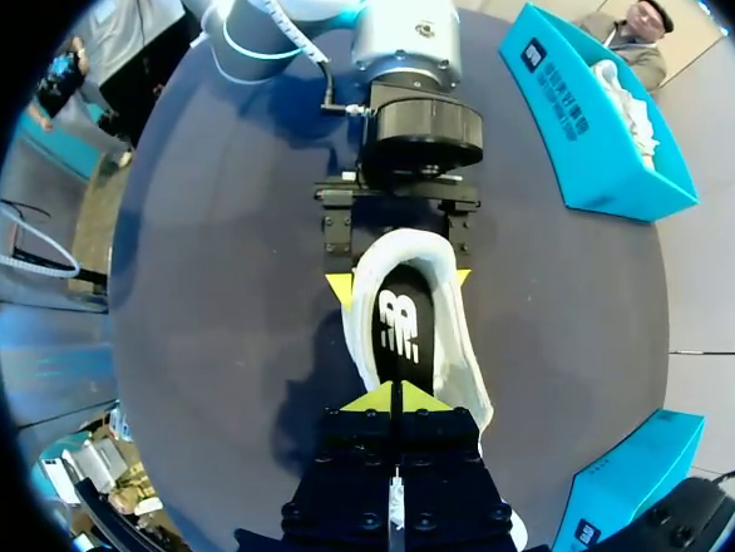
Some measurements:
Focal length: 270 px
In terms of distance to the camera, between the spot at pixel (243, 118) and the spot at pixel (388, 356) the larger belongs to the spot at pixel (243, 118).
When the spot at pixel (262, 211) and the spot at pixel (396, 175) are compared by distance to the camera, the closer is the spot at pixel (396, 175).
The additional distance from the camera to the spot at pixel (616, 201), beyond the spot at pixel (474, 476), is 175 mm.
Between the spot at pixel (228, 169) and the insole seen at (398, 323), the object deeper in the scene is the spot at pixel (228, 169).
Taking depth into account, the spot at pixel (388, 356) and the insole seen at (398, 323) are 29 mm apart.
